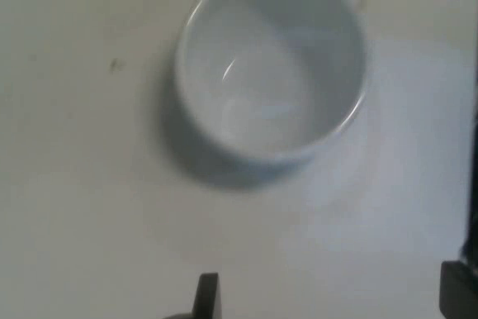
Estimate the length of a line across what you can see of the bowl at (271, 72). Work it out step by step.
Real size ~ 14.5 cm
Edges: (176, 81), (366, 81)
Size in pixels = 366 - 176 = 190 px
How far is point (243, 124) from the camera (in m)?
0.430
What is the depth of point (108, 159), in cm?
43.0
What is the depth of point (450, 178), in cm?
43.4
